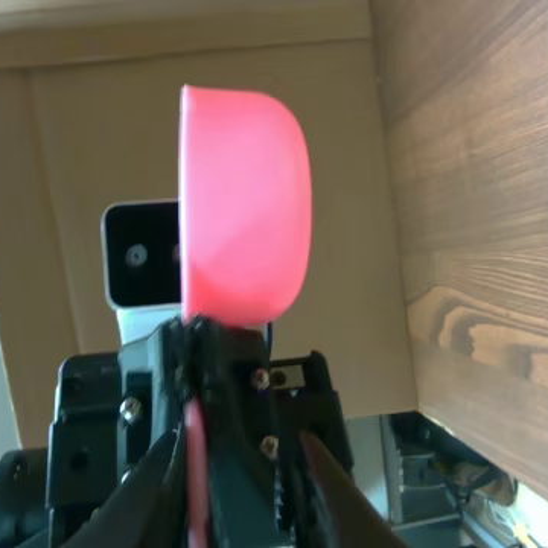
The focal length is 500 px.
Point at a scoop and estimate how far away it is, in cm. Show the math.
Location: (245, 206)
Opposite edges: (245, 92), (245, 324)
Span in pixels = 324 - 92 = 232 px
Real span ≈ 6.2 cm
Distance from the camera = focal length × real span / span in pixels = 500 × 6.2 / 232 = 13.4 cm
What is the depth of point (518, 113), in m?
0.53
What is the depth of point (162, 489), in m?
0.07
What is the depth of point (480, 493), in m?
2.24
